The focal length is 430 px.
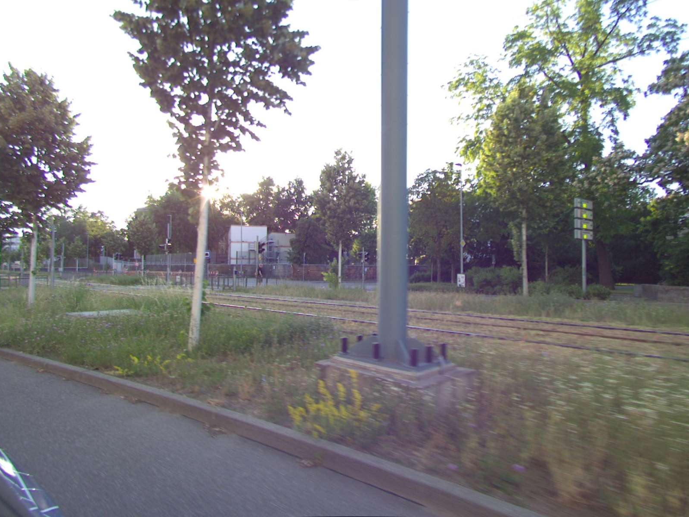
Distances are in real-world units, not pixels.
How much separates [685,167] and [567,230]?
22.5 feet

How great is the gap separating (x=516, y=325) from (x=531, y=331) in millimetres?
776

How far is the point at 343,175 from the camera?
21836 millimetres

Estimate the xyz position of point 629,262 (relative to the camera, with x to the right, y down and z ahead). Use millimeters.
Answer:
(33837, 401, 49969)

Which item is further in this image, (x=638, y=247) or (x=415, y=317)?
(x=638, y=247)

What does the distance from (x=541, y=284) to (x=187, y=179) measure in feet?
39.7

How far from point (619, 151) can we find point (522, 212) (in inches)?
285

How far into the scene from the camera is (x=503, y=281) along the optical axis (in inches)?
1110

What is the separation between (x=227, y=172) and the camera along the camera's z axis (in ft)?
23.1

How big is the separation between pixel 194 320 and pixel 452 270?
3601 centimetres

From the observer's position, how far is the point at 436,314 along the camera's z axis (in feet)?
39.6

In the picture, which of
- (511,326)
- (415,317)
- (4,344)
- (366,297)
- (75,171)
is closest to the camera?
(4,344)

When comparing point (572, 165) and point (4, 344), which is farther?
point (572, 165)

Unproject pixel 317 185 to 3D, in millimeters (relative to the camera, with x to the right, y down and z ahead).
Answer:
(-1377, -3719, 22462)

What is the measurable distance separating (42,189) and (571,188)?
17.2 metres

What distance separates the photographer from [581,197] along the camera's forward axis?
25871 millimetres

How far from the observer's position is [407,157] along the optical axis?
14.8ft

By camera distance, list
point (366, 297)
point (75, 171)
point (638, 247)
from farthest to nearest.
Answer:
1. point (638, 247)
2. point (366, 297)
3. point (75, 171)

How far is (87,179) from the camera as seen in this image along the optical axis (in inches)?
516

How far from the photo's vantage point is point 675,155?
19.6 m

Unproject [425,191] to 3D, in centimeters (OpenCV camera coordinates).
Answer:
(638, -506, 3342)

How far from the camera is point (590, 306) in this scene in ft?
43.5

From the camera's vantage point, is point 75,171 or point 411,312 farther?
point 75,171
